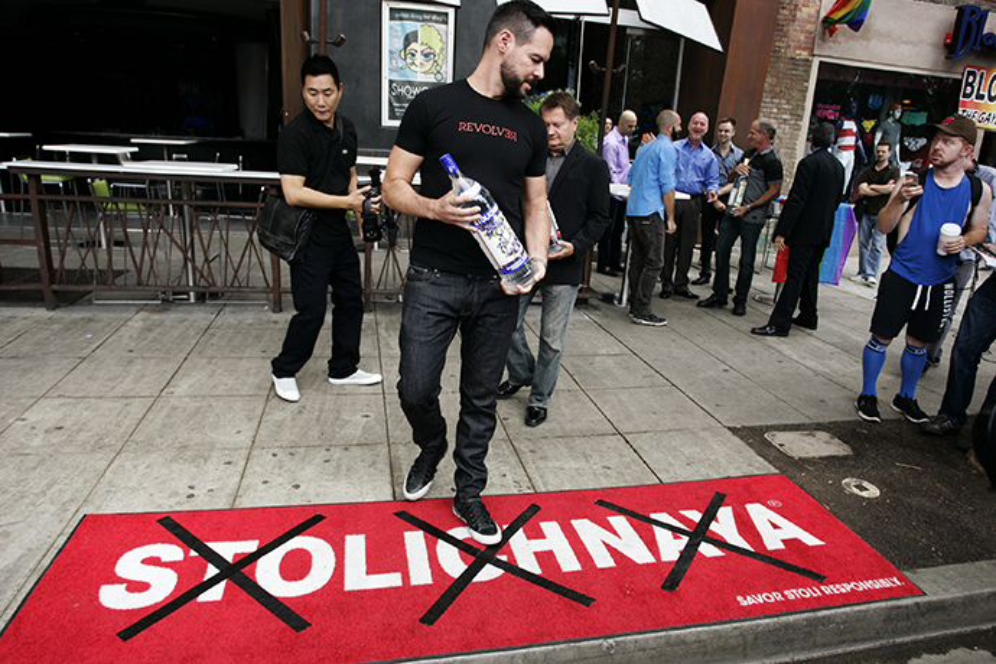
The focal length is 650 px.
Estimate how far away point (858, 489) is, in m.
3.727
